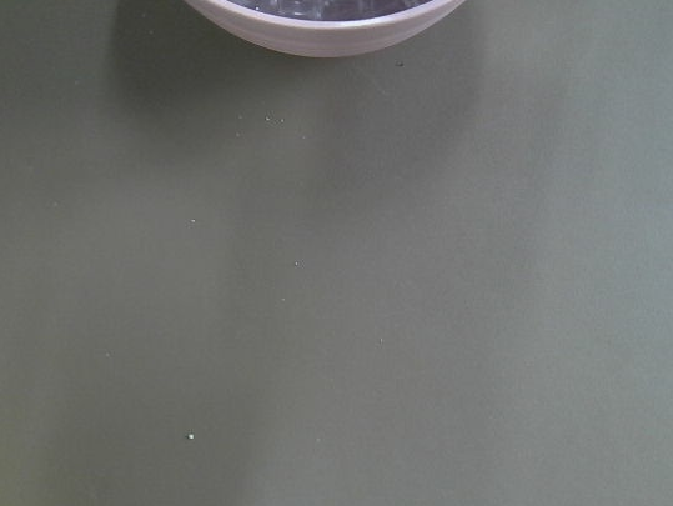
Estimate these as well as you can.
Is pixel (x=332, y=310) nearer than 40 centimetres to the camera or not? Yes
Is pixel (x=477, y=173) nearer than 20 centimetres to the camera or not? No
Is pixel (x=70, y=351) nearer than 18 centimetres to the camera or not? No
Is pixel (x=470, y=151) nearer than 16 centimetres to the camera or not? No
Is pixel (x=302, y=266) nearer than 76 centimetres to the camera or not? Yes
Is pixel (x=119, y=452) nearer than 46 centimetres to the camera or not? Yes
